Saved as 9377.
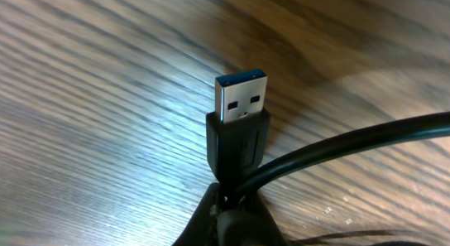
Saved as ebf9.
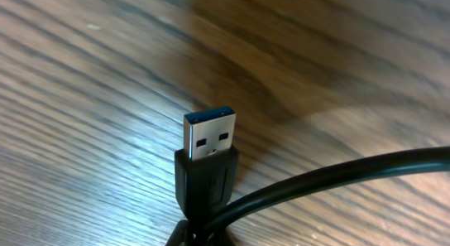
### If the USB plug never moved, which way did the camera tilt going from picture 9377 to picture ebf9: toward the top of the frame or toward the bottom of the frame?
toward the top of the frame

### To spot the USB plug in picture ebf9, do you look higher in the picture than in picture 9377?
no

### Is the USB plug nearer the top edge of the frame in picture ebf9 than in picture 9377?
no

